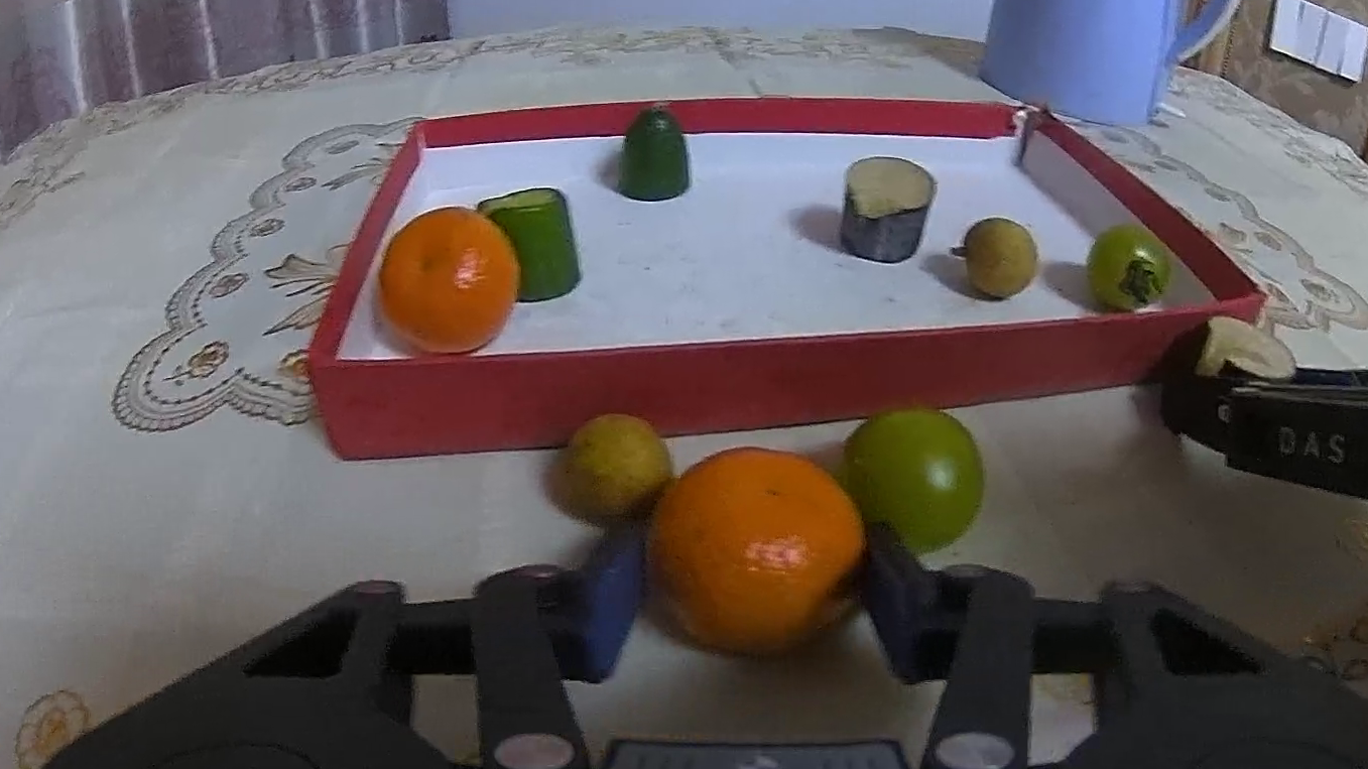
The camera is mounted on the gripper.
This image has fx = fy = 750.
Looking from the camera, should the label 'the small yellow fruit at x=617, y=469 is on the right of the green tomato at x=1128, y=267' be rejected?
yes
If a laser pointer held at the orange at x=758, y=549 put its dot on the green tomato at x=1128, y=267, in which direction across the image was it shining, right or left?
right
